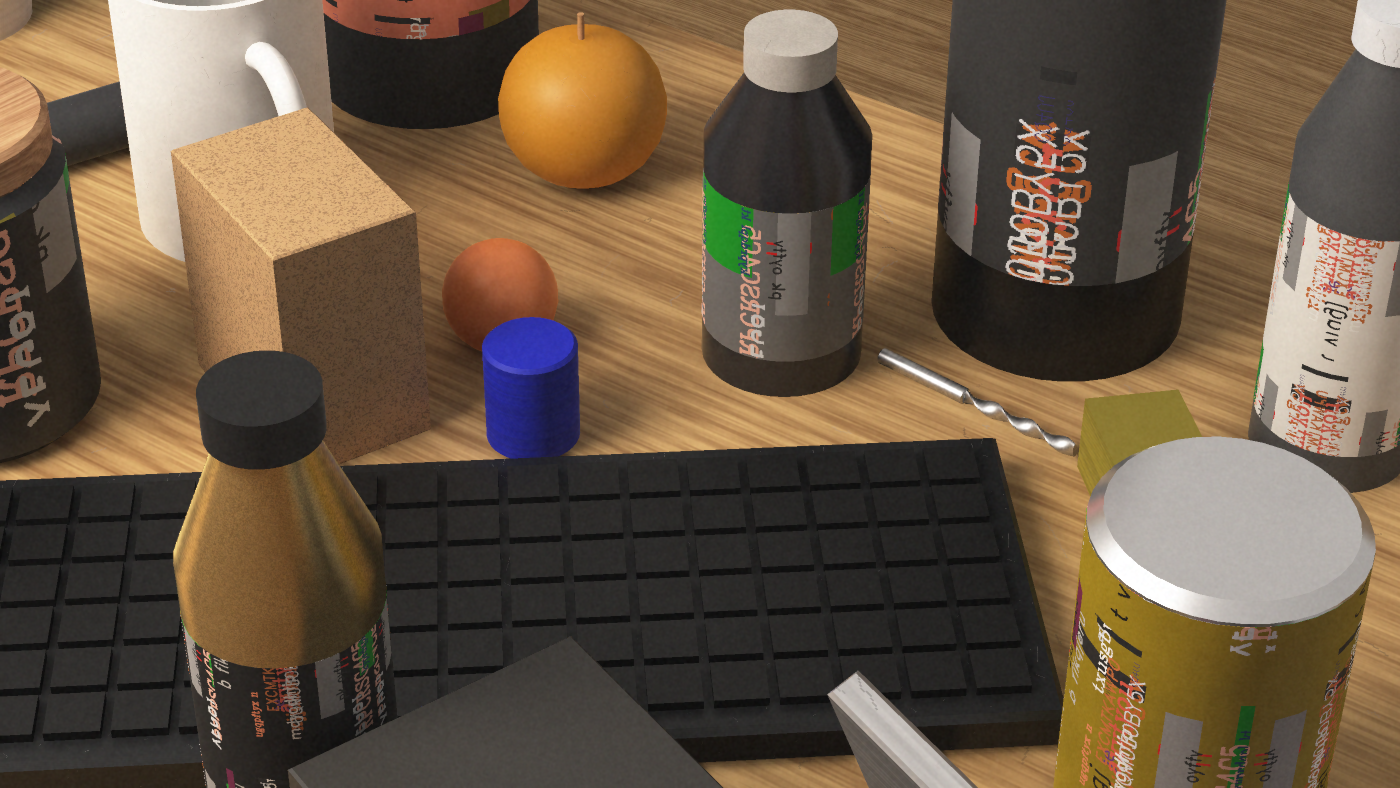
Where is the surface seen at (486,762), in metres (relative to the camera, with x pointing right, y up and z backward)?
(-0.052, -0.090, -0.667)

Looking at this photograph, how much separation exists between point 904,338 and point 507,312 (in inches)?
5.53

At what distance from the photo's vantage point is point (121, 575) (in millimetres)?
819

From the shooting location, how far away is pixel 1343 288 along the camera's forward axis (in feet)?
2.74

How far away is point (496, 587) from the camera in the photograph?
0.82 m

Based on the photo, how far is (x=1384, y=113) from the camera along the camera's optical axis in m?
0.81

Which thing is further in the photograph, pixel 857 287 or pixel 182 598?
pixel 857 287

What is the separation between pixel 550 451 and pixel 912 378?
0.13 m

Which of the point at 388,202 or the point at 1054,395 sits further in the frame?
the point at 1054,395

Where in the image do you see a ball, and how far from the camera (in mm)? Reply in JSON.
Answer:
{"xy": [497, 288], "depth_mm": 911}

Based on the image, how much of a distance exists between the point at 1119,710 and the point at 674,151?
15.58 inches

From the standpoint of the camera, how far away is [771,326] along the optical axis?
902 mm

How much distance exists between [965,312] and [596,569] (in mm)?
182

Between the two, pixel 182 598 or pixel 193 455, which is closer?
pixel 182 598

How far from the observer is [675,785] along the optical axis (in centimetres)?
66.1

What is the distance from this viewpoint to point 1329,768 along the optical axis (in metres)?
0.73

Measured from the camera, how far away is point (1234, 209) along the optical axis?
2510mm

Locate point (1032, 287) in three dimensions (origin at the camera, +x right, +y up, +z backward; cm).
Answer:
(11.1, 3.6, -90.7)
